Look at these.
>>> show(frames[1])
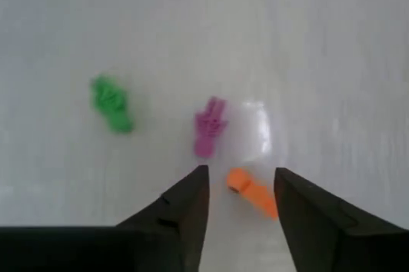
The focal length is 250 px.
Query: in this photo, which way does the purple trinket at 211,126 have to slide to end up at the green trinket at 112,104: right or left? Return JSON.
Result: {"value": "left"}
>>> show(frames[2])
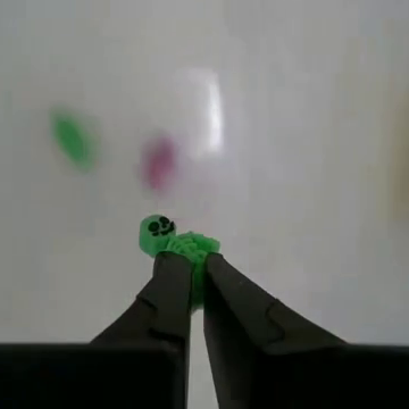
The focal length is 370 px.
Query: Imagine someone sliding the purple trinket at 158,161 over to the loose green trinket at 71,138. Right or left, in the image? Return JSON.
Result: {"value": "left"}
